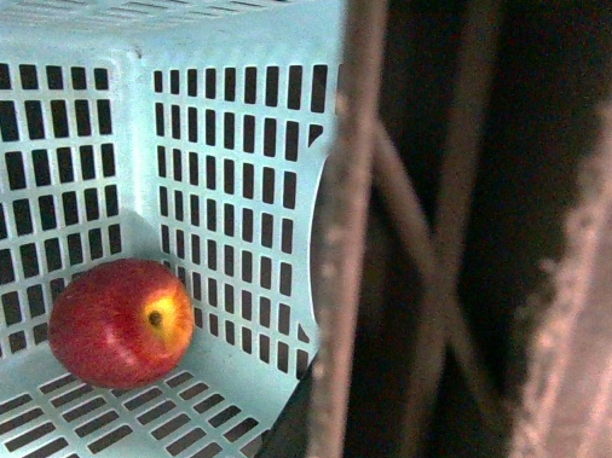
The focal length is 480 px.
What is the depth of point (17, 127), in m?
0.257
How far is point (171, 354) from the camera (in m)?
0.298
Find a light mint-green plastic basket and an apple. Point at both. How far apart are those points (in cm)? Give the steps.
Light mint-green plastic basket: at (142, 93), depth ≈ 29.6 cm
Apple: at (122, 320), depth ≈ 27.6 cm
Offset in the image plane ≈ 13.7 cm
Depth offset = 29.6 - 27.6 = 2.0 cm
Total distance = sqrt(offset in the image plane^2 + depth offset^2) = sqrt(13.7^2 + 2.0^2) = 13.8 cm
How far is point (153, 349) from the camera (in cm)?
28.6
